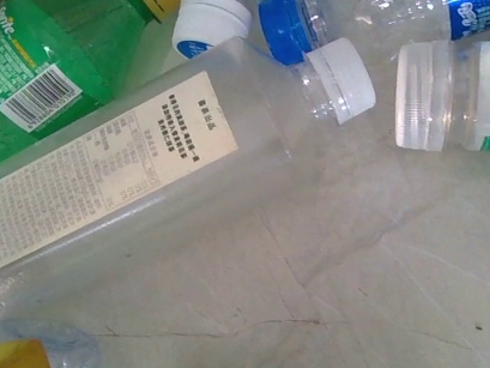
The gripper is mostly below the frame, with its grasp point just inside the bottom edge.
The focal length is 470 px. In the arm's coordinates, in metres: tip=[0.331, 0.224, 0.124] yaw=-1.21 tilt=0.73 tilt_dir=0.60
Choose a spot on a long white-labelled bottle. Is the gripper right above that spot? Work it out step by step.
Long white-labelled bottle: pixel (141, 175)
Going straight down, the gripper lands at: (336, 331)
Gap right in the picture ≈ -0.061 m
Gap up in the picture ≈ 0.057 m
Picture right, in the arm's axes = (cos(yaw), sin(yaw)) = (cos(-1.21), sin(-1.21)) = (0.353, -0.936)
Picture up, in the arm's axes = (-sin(yaw), cos(yaw)) = (0.936, 0.353)
Move = gap right × picture right + gap up × picture up = -0.061 × (0.353, -0.936) + 0.057 × (0.936, 0.353) = (0.032, 0.077) m
Goal = tip + move = (0.331, 0.224) + (0.032, 0.077) = (0.363, 0.301) m
Distance to move = √(0.032² + 0.077²) = 0.083 m
Lined up (within 0.02 m)? 0.083 ≥ 0.02, so no
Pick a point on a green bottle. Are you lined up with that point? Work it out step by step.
Green bottle: pixel (46, 59)
Going straight down, the gripper lands at: (336, 331)
Gap right in the picture ≈ -0.109 m
Gap up in the picture ≈ 0.111 m
Picture right, in the arm's axes = (cos(yaw), sin(yaw)) = (cos(-1.21), sin(-1.21)) = (0.353, -0.936)
Picture up, in the arm's axes = (-sin(yaw), cos(yaw)) = (0.936, 0.353)
Move = gap right × picture right + gap up × picture up = -0.109 × (0.353, -0.936) + 0.111 × (0.936, 0.353) = (0.065, 0.141) m
Goal = tip + move = (0.331, 0.224) + (0.065, 0.141) = (0.396, 0.365) m
Distance to move = √(0.065² + 0.141²) = 0.155 m
Lined up (within 0.02 m)? 0.155 ≥ 0.02, so no
